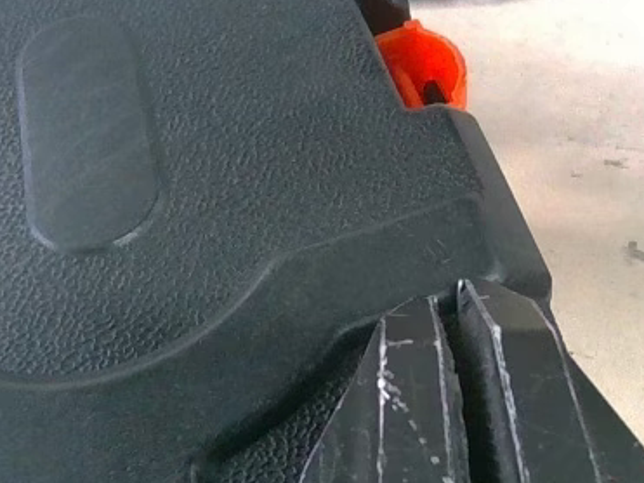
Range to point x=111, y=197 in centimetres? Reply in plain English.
Measured from the camera, point x=111, y=197 is 11.9 centimetres away.
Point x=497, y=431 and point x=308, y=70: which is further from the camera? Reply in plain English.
In this photo, of point x=497, y=431 and point x=308, y=70, the more distant one is point x=308, y=70.
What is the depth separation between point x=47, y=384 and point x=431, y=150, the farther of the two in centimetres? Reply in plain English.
Relative to point x=47, y=384, point x=431, y=150 is further back by 2.3 centimetres.
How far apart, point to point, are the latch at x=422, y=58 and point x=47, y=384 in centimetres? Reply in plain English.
The actual distance between the latch at x=422, y=58 and point x=47, y=384 is close to 9.8 centimetres.
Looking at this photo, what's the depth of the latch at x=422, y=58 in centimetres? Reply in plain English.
From where the picture was taken, the latch at x=422, y=58 is about 14.8 centimetres away.
